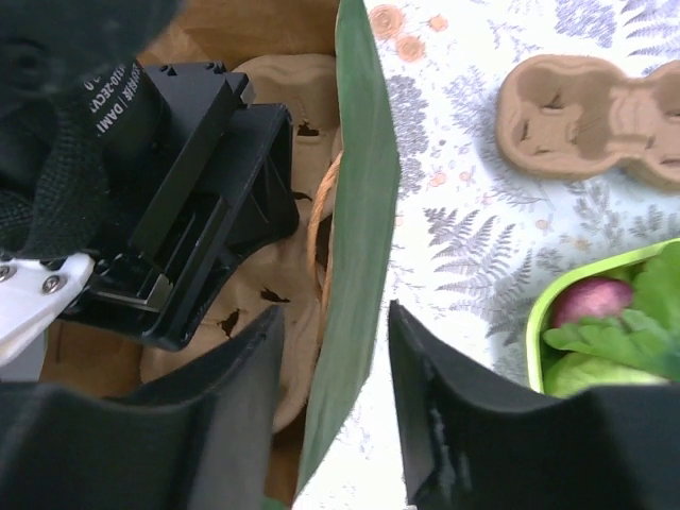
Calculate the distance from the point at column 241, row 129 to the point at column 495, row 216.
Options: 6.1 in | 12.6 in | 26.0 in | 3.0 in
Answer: 12.6 in
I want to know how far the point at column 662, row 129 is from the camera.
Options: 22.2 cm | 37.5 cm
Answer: 37.5 cm
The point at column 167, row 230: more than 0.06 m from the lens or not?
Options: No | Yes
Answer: Yes
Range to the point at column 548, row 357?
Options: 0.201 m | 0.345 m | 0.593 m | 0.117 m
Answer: 0.345 m
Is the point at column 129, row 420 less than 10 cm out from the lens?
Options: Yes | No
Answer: Yes
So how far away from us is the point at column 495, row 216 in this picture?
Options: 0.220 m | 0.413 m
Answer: 0.413 m
